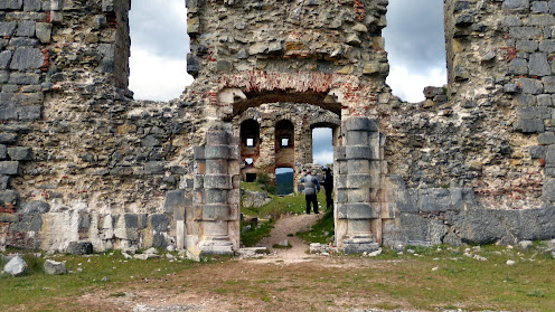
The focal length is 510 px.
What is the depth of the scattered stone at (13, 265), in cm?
738.7
